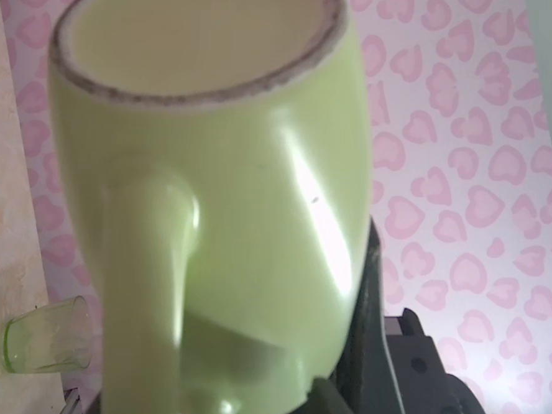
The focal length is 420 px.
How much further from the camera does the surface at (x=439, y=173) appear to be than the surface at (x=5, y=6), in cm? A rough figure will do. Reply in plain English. Close to 18 centimeters.
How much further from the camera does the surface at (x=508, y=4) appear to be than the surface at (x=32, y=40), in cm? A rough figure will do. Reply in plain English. Close to 16 centimeters.
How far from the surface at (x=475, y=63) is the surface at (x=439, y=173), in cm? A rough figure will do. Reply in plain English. About 20 centimeters, straight-line.
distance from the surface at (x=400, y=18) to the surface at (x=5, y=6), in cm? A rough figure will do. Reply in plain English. That's roughly 71 centimeters.
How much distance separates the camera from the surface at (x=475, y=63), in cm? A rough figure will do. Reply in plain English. Maybe 82 centimeters.
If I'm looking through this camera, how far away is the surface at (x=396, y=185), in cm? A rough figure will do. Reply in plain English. Approximately 81 centimeters.
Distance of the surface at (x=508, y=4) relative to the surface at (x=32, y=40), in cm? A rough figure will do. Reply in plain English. 88 centimeters
